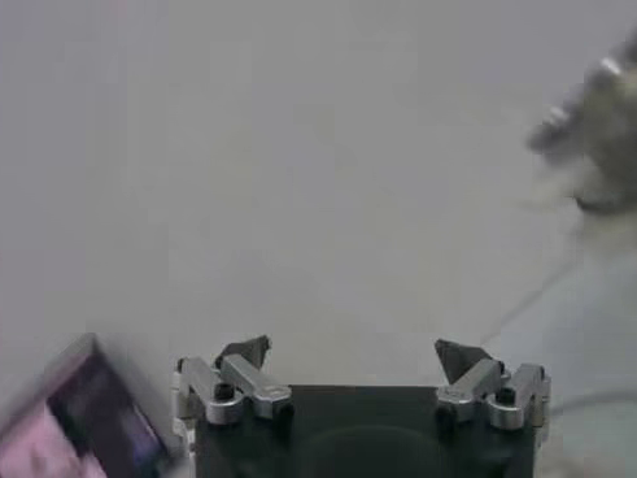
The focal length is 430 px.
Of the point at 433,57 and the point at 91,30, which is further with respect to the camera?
the point at 91,30

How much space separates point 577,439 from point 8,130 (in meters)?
0.99

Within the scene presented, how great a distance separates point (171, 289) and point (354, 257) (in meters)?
0.33

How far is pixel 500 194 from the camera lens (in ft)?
2.17

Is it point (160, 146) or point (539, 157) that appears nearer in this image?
point (539, 157)

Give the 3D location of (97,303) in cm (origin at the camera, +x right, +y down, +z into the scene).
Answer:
(-40.0, 11.6, 78.9)

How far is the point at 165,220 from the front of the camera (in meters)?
0.76

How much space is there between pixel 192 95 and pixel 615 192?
65.0 cm

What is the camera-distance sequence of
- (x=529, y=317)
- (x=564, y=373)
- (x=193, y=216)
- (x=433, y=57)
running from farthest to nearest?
(x=193, y=216), (x=433, y=57), (x=529, y=317), (x=564, y=373)

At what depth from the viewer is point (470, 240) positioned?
2.203 ft

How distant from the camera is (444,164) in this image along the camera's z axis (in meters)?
0.67

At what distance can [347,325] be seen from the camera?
71.3cm

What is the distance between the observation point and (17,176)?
0.81m

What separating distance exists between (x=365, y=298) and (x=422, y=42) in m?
0.42

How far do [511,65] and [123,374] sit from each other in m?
0.84

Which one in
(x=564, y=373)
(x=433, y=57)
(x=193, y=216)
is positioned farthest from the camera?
(x=193, y=216)

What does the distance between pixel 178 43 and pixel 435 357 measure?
0.69 metres

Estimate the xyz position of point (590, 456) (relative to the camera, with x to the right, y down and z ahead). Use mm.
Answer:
(235, 187, 353)

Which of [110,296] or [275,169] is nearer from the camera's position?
[275,169]

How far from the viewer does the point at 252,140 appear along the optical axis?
2.382 ft

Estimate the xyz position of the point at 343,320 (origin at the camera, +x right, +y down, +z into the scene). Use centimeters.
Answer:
(4.2, 13.5, 71.3)

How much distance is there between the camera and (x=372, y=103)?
0.69 m

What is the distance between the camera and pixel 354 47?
69.0cm
